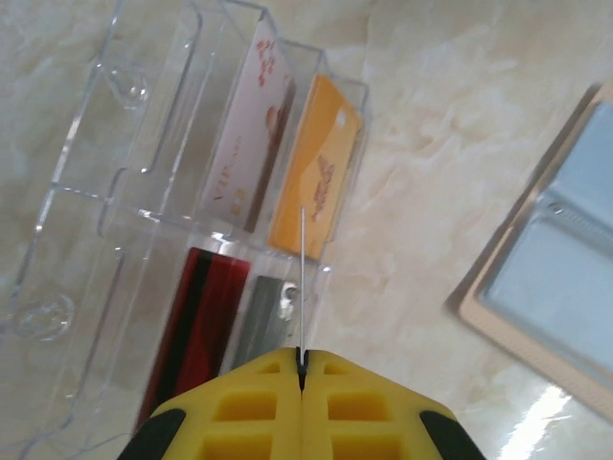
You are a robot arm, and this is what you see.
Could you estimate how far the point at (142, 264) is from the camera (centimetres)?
23 cm
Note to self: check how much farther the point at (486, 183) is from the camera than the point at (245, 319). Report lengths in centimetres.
4 cm
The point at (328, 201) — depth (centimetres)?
20 cm
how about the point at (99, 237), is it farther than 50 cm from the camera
No
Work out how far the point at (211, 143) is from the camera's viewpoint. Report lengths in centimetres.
23 cm
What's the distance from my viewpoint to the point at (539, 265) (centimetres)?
20 cm
